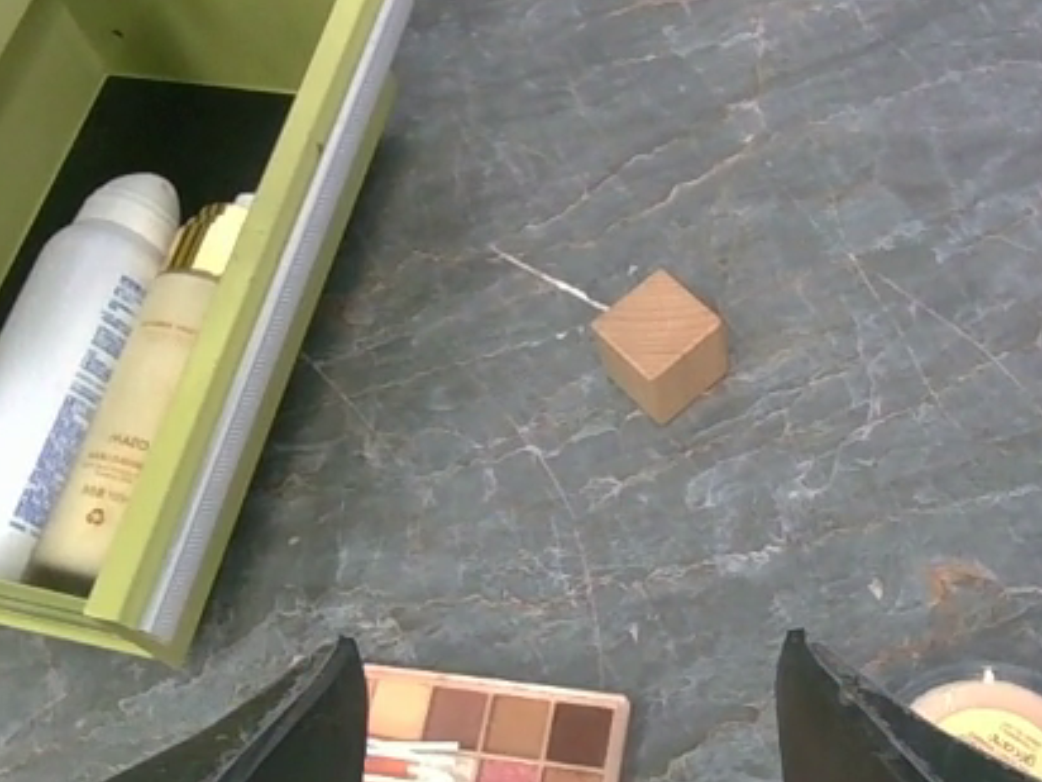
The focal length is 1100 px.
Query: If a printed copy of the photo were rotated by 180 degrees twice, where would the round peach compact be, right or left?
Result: Right
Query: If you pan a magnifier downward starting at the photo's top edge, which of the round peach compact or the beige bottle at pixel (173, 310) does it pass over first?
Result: The beige bottle
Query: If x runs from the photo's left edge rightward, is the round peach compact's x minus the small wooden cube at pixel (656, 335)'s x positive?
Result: Yes
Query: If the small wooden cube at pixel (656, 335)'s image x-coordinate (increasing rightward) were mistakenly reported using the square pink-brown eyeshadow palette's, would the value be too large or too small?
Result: Too small
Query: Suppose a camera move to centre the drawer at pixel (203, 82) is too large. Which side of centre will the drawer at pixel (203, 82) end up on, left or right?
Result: Right
